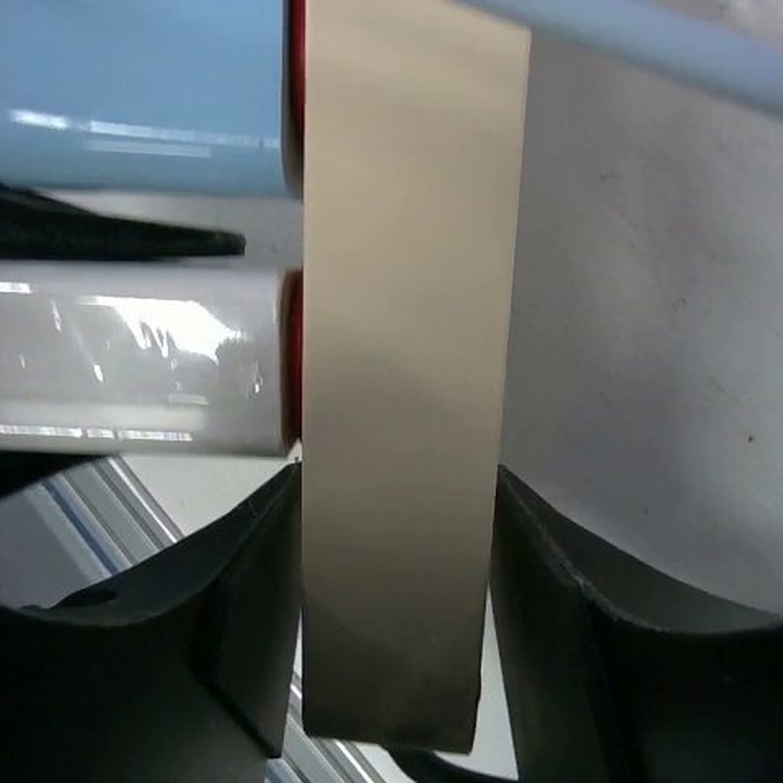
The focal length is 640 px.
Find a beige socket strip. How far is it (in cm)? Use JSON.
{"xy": [415, 88], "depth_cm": 8.2}
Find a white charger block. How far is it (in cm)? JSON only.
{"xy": [31, 354], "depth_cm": 9.4}
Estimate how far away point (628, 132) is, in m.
0.128
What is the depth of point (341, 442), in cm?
9.8
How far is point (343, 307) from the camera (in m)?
0.092
